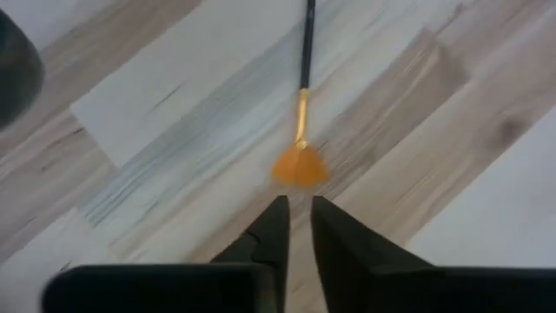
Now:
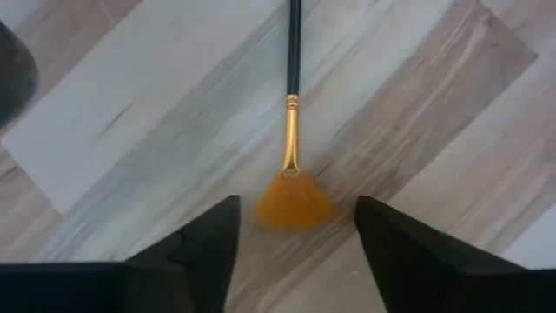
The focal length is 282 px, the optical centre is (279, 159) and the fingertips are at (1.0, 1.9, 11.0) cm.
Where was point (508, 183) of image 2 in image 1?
[445, 163]
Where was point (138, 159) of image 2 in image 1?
[184, 128]
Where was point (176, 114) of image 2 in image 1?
[215, 97]
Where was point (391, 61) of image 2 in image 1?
[373, 71]
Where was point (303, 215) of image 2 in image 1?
[307, 176]
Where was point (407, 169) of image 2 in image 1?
[381, 148]
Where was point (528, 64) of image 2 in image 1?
[464, 83]
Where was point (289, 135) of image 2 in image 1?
[300, 117]
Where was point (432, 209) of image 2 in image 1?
[395, 178]
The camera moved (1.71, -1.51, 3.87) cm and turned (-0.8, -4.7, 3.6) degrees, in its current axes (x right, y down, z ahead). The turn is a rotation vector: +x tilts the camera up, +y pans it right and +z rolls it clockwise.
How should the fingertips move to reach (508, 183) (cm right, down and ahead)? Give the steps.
Same point in image 1: (445, 163)
Lens distortion: small
Without the rotation = (445, 163) rotated by (0.8, 4.7, -3.6) degrees = (478, 147)
Parallax in y = 147 - 183 = -36 px
Pixels from centre = 147 - 159 = -12 px
Depth = (focal length * move down - pixels from centre * move ahead) / parallax = (282 * (-1.51) - (-12) * 3.87) / (-36) = (-425.82 - (-46.44)) / (-36) = -379.38 / (-36) = 10.5 cm
Right of the camera = (x - centre x) * depth / focal length = (508 - 279) * 10.5 / 282 = 8.5 cm
Down from the camera = (y - centre y) * depth / focal length = (183 - 159) * 10.5 / 282 = 0.9 cm
Offset = (right, down, depth) - fingertips = (8.5, 0.9, 10.5) - (1.0, 1.9, 11.0) = (7.5, -1.0, -0.5) cm
Between the fingers? no
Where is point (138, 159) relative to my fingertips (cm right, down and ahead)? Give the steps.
Same point in image 1: (184, 128)
Lens distortion: small
Without the rotation = (184, 128) rotated by (0.8, 4.7, -3.6) degrees = (207, 130)
Parallax in x = 207 - 138 = 69 px
Pixels from centre = 207 - 279 = -72 px
Depth = (focal length * move right - pixels from centre * move ahead) / parallax = (282 * 1.71 - (-72) * 3.87) / 69 = (482.22 - (-278.64)) / 69 = 760.86 / 69 = 11.0 cm
Right of the camera = (x - centre x) * depth / focal length = (138 - 279) * 11.0 / 282 = -5.5 cm
Down from the camera = (y - centre y) * depth / focal length = (159 - 159) * 11.0 / 282 = 0.0 cm
Offset = (right, down, depth) - fingertips = (-5.5, 0.0, 11.0) - (1.0, 1.9, 11.0) = (-6.5, -1.9, 0.0) cm
Between the fingers? no
